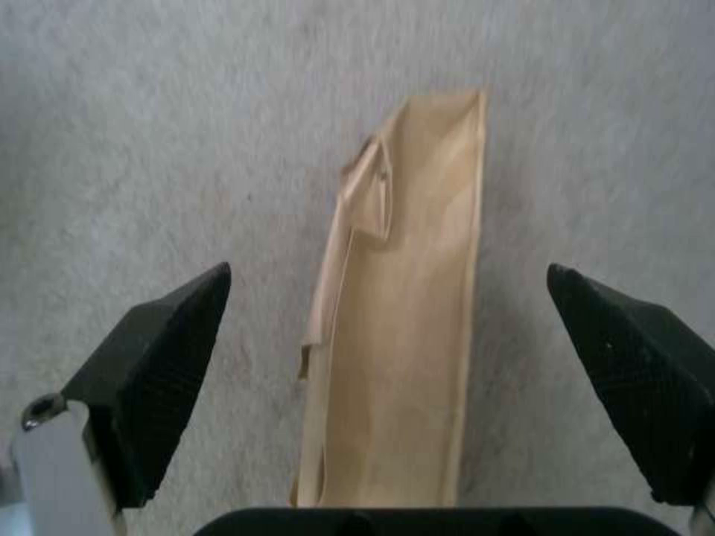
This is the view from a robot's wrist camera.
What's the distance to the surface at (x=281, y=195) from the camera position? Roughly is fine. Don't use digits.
one hundred seventy-six millimetres
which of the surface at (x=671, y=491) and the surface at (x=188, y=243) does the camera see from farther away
the surface at (x=188, y=243)
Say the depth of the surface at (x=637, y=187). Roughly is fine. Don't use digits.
one hundred eighty millimetres
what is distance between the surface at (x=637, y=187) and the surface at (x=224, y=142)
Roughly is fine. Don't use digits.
two hundred four millimetres
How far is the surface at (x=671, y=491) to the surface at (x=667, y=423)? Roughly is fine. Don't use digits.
eleven millimetres
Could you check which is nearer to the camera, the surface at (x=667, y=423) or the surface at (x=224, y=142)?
the surface at (x=667, y=423)
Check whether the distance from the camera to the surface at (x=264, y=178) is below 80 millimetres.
no
